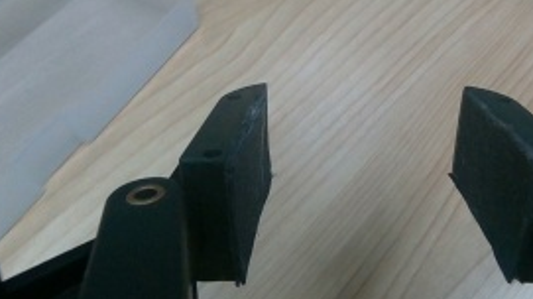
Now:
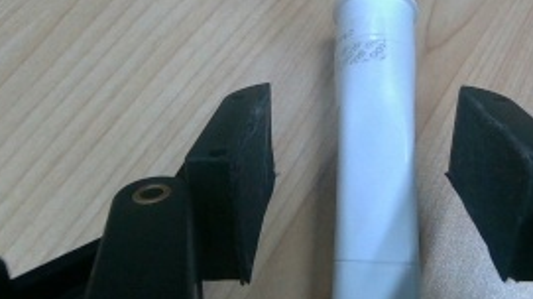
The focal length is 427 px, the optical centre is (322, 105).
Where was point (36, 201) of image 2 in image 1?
[366, 50]
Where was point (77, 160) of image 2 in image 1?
[390, 33]
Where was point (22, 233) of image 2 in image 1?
[360, 65]
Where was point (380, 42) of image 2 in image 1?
out of view
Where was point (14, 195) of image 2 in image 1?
[352, 45]
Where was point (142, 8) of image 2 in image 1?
out of view
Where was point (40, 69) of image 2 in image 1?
out of view
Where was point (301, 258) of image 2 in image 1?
out of view
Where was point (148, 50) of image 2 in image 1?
out of view
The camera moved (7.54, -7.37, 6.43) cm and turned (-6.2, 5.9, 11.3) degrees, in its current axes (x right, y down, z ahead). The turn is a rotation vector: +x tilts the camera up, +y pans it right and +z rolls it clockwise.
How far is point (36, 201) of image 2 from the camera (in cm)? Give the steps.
In image 1: (366, 50)
Lens distortion: small
Without the rotation = (366, 50) rotated by (6.2, -5.9, -11.3) degrees = (306, -1)
Shift in x = 306 - 36 = 270 px
Pixels from centre = 306 - 322 = -16 px
Depth = (focal length × move right - pixels from centre × move ahead) / shift = (427 × 7.54 - (-16) × 6.43) / 270 = (3219.58 - (-102.88)) / 270 = 3322.46 / 270 = 12.3 cm
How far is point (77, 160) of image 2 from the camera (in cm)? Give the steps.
In image 1: (390, 33)
Lens distortion: small
Without the rotation = (390, 33) rotated by (6.2, -5.9, -11.3) degrees = (327, -22)
Shift in x = 327 - 77 = 250 px
Pixels from centre = 327 - 322 = 5 px
Depth = (focal length × move right - pixels from centre × move ahead) / shift = (427 × 7.54 - 5 × 6.43) / 250 = (3219.58 - 32.15) / 250 = 3187.43 / 250 = 12.7 cm
